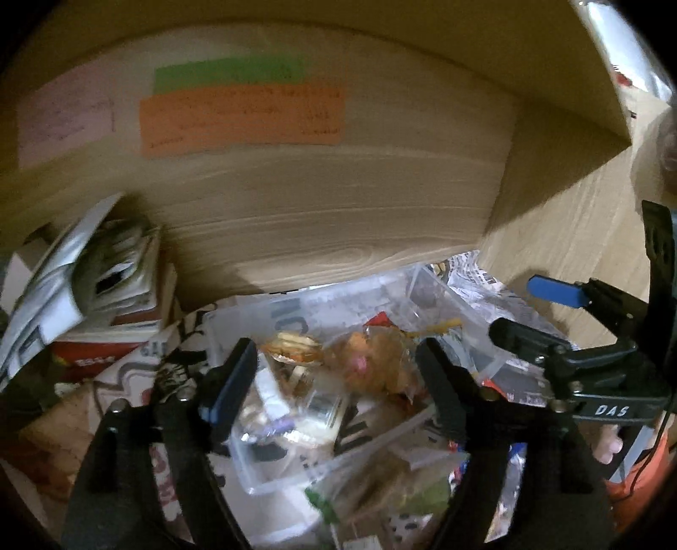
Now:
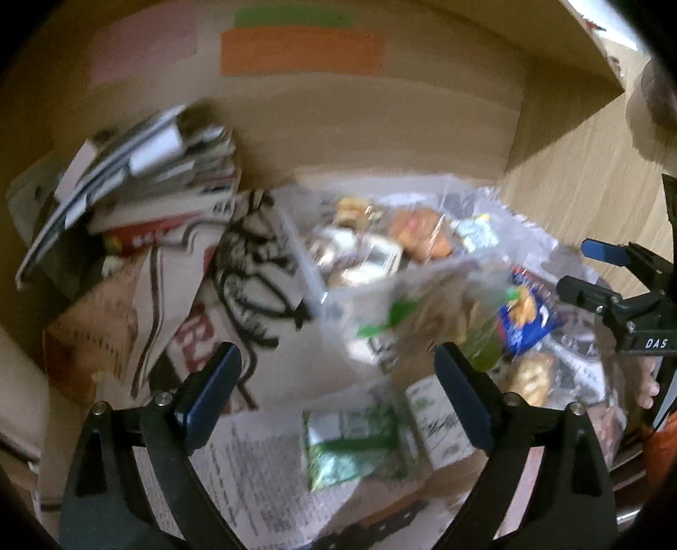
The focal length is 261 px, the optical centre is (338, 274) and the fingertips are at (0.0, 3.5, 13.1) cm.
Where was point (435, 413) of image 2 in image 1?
out of view
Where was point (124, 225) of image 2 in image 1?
[67, 343]
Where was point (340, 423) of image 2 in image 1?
out of view
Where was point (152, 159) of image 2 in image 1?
[59, 331]
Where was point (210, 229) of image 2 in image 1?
[142, 372]
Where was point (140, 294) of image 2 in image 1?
[93, 424]
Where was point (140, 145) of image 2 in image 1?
[46, 311]
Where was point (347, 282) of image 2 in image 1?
[285, 444]
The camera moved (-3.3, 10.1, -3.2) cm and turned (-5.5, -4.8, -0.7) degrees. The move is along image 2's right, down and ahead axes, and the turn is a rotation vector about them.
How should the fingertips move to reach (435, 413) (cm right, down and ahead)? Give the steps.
Match in image 1: out of view, so can't triangulate
Depth ≈ 13.2 cm
Right of the camera ≈ 5.8 cm
Down from the camera ≈ 8.3 cm
From the fingertips = (right, down, depth) - fingertips = (5.8, 8.3, 13.2) - (0.0, 3.5, 13.1) = (5.8, 4.8, 0.1) cm
If I closed now, would that point be between the fingertips? no
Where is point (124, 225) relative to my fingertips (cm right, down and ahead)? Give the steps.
Match in image 1: (67, 343)
Lens distortion: too large to triangulate
Depth ≈ 19.8 cm
Right of the camera ≈ -22.0 cm
Down from the camera ≈ -5.0 cm
From the fingertips = (right, down, depth) - fingertips = (-22.0, -5.0, 19.8) - (0.0, 3.5, 13.1) = (-22.0, -8.5, 6.7) cm
If I closed now, would that point be between the fingertips? no
